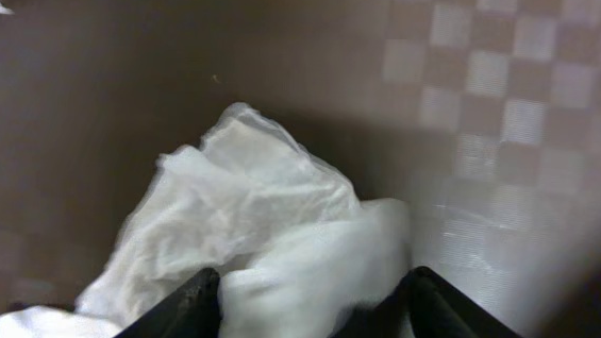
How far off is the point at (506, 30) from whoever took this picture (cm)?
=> 9.7 cm.
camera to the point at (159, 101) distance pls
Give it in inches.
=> 4.1 in.
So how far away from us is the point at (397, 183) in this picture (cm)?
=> 9.8 cm.
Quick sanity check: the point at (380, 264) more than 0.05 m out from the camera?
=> Yes.
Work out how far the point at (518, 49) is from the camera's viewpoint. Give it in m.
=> 0.096 m.
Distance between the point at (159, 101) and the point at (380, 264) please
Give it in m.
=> 0.080 m.
